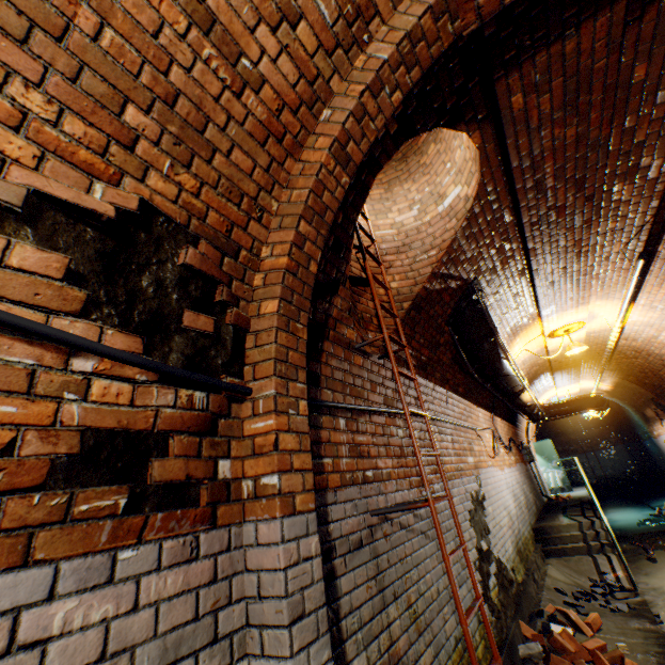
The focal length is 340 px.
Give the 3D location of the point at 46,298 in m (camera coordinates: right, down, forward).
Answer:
(-0.95, -0.11, 1.14)

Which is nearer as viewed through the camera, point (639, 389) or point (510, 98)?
point (510, 98)

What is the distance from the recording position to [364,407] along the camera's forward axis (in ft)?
8.92

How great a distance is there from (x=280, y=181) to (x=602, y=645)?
19.9ft

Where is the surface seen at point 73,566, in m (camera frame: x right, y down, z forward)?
(-0.76, 0.69, 1.01)

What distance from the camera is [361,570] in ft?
6.95

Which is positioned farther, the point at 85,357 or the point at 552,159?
the point at 552,159

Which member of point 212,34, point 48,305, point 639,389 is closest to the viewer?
point 48,305

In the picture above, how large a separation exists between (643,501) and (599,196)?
54.3 feet

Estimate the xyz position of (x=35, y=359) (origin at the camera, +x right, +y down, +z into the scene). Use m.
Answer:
(-0.94, 0.09, 1.09)

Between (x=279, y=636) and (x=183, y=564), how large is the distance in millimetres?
459

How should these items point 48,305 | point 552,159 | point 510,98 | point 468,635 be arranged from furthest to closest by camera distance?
point 552,159
point 510,98
point 468,635
point 48,305

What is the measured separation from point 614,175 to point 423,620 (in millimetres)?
4563

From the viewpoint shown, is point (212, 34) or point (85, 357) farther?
point (212, 34)

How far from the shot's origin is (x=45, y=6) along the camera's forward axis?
117 centimetres

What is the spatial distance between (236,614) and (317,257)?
5.83ft

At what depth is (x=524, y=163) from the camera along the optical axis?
3.14 meters

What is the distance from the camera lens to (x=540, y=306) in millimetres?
6092

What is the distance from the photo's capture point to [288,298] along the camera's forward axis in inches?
74.9

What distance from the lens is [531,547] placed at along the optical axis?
6.91 m

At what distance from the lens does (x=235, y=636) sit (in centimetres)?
133

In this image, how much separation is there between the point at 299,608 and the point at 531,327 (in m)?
7.25

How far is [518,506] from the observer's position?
7399 mm
